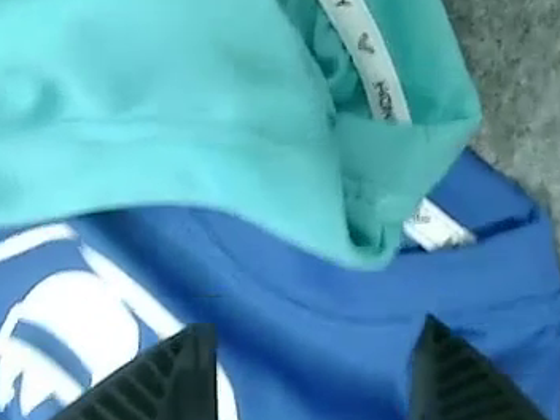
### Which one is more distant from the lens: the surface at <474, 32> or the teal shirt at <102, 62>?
The surface at <474, 32> sits farther back.

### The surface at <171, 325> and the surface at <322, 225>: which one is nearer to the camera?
The surface at <322, 225>, it seems.

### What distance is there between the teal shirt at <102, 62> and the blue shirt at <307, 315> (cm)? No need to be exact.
About 9 cm.

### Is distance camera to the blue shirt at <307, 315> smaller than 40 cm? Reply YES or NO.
YES.

